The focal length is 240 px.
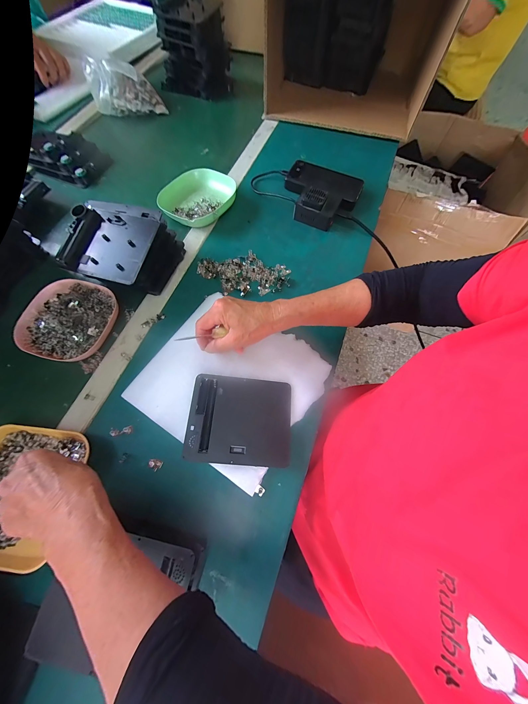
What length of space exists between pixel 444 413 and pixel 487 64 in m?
1.45

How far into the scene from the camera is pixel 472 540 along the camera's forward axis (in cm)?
15.8

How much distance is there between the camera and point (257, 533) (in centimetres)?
29.7

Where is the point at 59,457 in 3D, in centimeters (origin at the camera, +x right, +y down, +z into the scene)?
(-20.6, 10.6, 24.6)

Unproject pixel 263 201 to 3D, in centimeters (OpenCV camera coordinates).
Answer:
(-0.2, -30.8, 49.8)

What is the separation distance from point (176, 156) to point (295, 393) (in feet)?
2.00

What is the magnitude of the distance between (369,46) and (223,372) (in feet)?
2.61

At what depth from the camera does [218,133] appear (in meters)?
0.61

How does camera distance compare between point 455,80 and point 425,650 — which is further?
point 455,80

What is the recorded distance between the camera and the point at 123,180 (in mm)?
539

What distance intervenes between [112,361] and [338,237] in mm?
465

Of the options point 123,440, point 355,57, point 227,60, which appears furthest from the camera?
point 227,60

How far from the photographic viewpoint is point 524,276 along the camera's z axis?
0.20 meters

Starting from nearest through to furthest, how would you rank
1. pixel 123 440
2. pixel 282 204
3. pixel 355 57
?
pixel 123 440 → pixel 282 204 → pixel 355 57

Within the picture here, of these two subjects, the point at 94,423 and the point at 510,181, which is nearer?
the point at 94,423

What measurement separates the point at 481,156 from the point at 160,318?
1.34m

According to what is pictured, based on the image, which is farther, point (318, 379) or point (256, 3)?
point (256, 3)

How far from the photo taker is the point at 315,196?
1.503ft

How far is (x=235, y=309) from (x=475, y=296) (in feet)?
0.82

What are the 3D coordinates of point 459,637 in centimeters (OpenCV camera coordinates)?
(11.7, 17.1, 14.5)

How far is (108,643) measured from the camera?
6.04 inches

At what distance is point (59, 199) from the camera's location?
50.6 centimetres

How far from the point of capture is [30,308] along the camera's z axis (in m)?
0.39
